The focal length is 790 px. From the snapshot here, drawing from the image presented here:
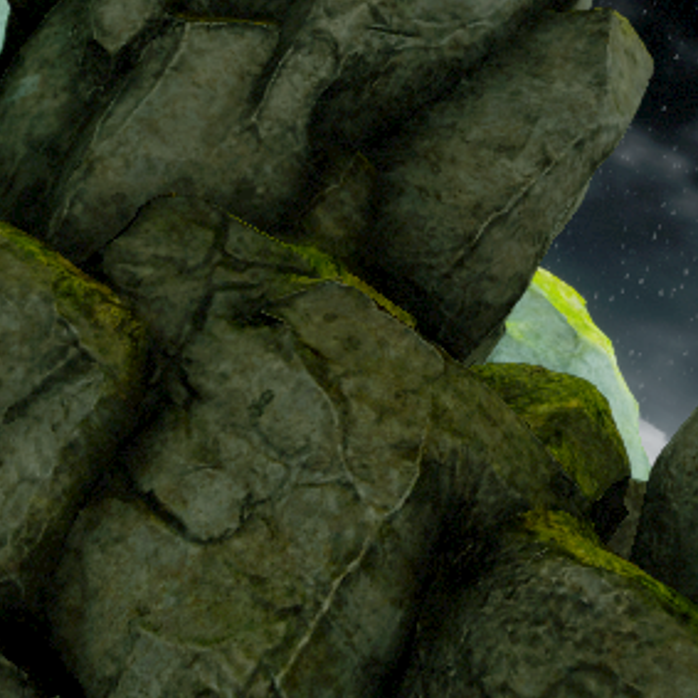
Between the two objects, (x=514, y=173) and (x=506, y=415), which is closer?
(x=506, y=415)

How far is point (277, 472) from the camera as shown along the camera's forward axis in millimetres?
4491

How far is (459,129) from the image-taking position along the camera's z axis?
665 centimetres

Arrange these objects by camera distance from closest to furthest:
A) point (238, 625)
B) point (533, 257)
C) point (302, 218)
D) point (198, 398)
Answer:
point (238, 625) < point (198, 398) < point (302, 218) < point (533, 257)

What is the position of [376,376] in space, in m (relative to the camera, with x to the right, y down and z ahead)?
(0.12, 0.13, 4.73)

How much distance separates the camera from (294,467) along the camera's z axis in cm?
447

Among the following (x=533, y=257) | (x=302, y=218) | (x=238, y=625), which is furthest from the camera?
(x=533, y=257)

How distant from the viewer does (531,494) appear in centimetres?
480

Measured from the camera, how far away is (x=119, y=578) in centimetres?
440

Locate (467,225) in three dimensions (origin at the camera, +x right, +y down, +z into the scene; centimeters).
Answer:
(88, -99, 635)

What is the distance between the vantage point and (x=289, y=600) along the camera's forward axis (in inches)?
159

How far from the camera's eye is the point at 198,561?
14.2 feet

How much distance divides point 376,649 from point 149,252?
2904 mm

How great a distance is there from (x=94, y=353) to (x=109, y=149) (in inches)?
66.8

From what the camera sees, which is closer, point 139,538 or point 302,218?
point 139,538

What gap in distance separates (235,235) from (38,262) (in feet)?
4.71

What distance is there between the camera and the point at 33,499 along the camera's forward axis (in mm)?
4551

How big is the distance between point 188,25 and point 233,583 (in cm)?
413

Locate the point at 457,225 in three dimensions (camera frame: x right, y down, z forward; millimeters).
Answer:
(812, -989, 6362)

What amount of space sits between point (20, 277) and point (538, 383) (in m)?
3.64

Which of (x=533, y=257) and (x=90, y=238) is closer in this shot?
(x=90, y=238)

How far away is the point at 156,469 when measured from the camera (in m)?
4.80

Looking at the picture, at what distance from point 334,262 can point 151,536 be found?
2452 millimetres
